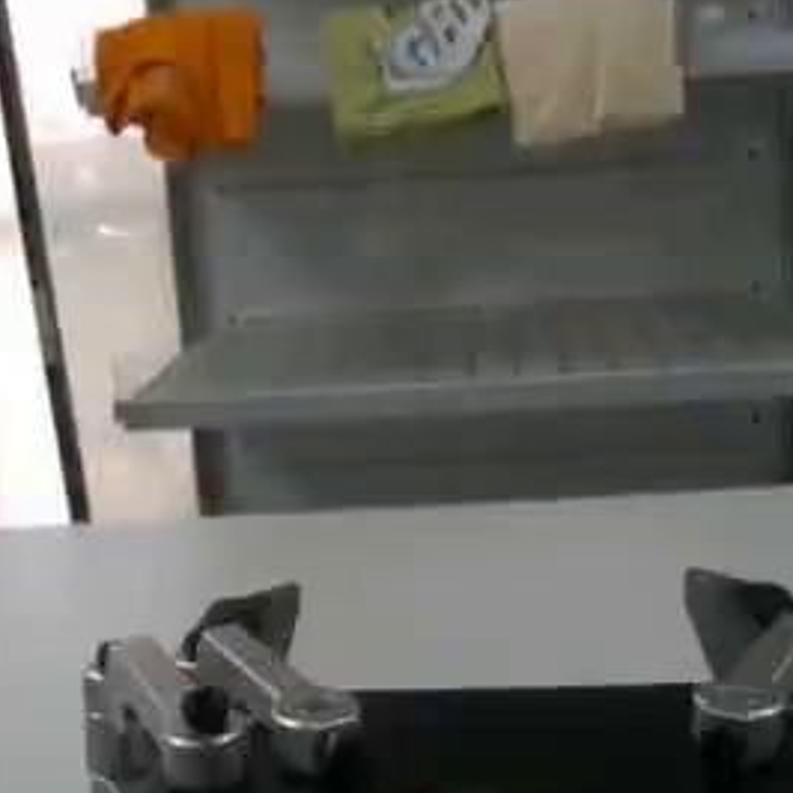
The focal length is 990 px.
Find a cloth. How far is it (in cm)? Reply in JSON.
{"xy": [180, 61], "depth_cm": 106.5}
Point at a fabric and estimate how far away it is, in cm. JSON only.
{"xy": [412, 61], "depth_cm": 106.7}
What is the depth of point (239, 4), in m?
1.446
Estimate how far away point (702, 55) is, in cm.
106.7
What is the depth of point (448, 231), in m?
1.489
